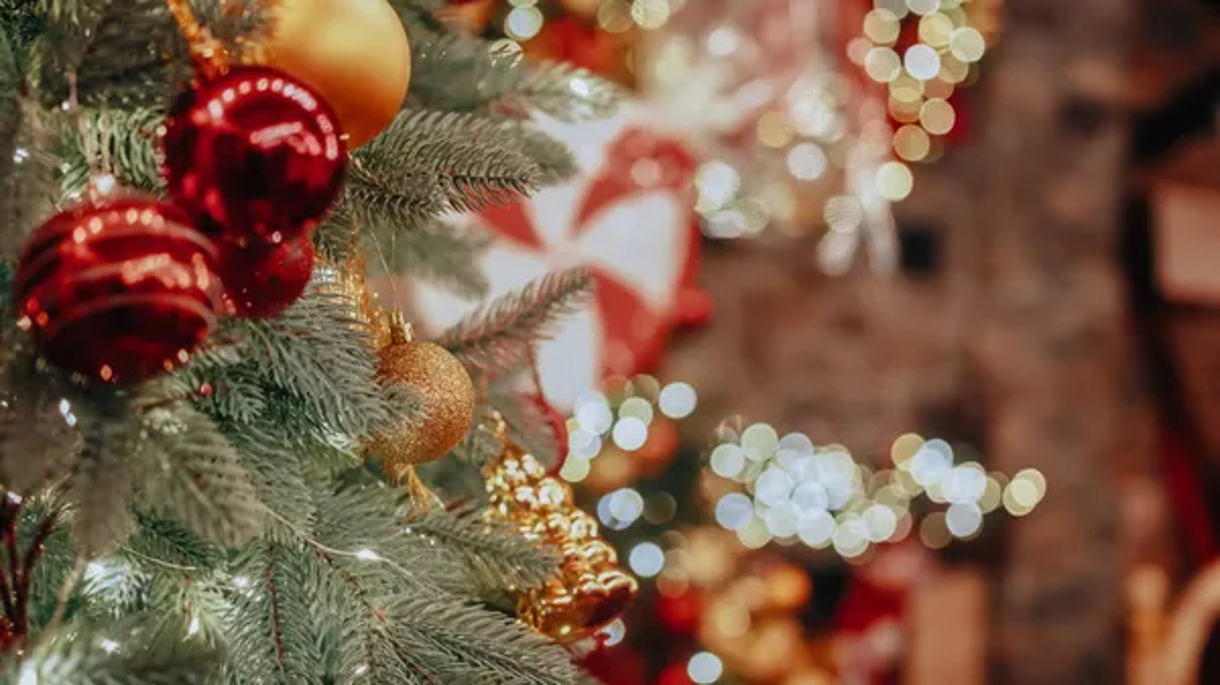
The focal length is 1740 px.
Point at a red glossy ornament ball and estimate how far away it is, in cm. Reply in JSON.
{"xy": [118, 289], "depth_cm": 62.5}
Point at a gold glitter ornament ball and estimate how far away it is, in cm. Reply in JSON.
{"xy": [434, 399], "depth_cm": 79.3}
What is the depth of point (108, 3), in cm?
66.8
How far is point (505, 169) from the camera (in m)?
0.80
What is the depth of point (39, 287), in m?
0.63
